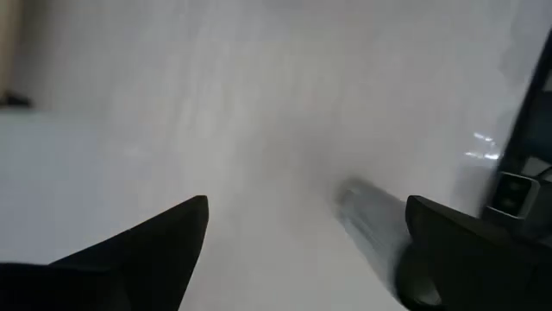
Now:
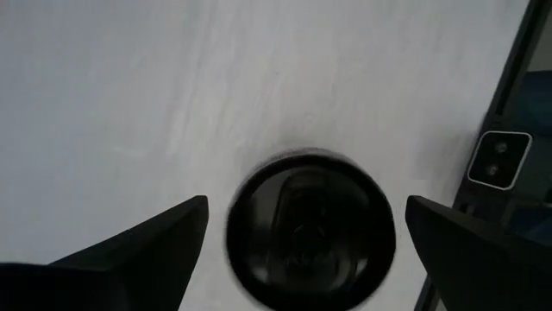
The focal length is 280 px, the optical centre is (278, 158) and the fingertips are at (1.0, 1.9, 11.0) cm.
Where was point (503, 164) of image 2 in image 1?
[515, 199]
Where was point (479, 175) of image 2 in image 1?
[496, 205]
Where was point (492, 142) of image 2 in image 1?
[507, 180]
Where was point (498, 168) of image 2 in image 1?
[511, 201]
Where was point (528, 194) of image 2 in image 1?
[539, 224]
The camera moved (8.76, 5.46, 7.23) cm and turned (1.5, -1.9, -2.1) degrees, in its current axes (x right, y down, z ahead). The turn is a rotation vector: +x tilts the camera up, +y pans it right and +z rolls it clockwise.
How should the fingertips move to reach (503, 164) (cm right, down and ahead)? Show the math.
Same point in image 1: (515, 199)
Lens distortion: small
With the camera's turn undone = (515, 199) rotated by (-1.5, 1.9, 2.1) degrees = (531, 217)
Disparity in y = 217 - 164 = 53 px
Pixels from centre = 217 - 158 = 59 px
Depth = (focal length × move down - pixels from centre × move ahead) / disparity = (280 × 5.46 - 59 × 7.23) / 53 = (1528.8 - 426.57) / 53 = 1102.23 / 53 = 20.8 cm
Right of the camera ≈ 16.9 cm
Down from the camera ≈ 0.5 cm
From the fingertips = (right, down, depth) - fingertips = (16.9, 0.5, 20.8) - (1.0, 1.9, 11.0) = (15.9, -1.4, 9.8) cm
Would the fingertips close on that exact spot? no
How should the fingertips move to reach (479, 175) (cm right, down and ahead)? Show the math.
Same point in image 1: (496, 205)
Lens distortion: small
With the camera's turn undone = (496, 205) rotated by (-1.5, 1.9, 2.1) degrees = (510, 222)
Disparity in y = 222 - 175 = 47 px
Pixels from centre = 222 - 158 = 64 px
Depth = (focal length × move down - pixels from centre × move ahead) / disparity = (280 × 5.46 - 64 × 7.23) / 47 = (1528.8 - 462.72) / 47 = 1066.08 / 47 = 22.7 cm
Right of the camera = (x - centre x) × depth / focal length = (479 - 278) × 22.7 / 280 = 16.3 cm
Down from the camera = (y - centre y) × depth / focal length = (175 - 158) × 22.7 / 280 = 1.4 cm
From the fingertips = (right, down, depth) - fingertips = (16.3, 1.4, 22.7) - (1.0, 1.9, 11.0) = (15.3, -0.5, 11.7) cm
Would the fingertips close on that exact spot? no
